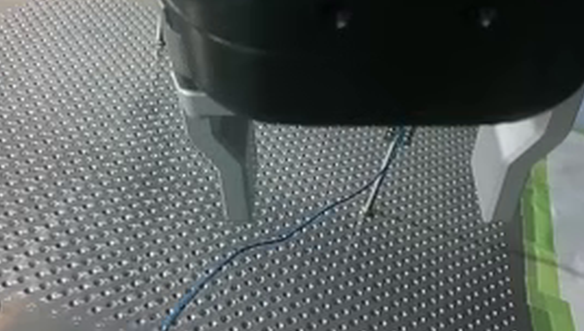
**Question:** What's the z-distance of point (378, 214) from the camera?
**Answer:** Approximately 78.4 cm.

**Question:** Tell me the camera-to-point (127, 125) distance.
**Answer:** Approximately 80.8 cm.

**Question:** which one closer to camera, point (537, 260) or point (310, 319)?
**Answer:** Point (310, 319).

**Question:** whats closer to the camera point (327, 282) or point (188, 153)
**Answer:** Point (327, 282).

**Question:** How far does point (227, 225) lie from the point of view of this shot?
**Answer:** Approximately 71.0 cm.

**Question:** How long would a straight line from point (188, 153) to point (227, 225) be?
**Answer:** Approximately 12.7 cm.

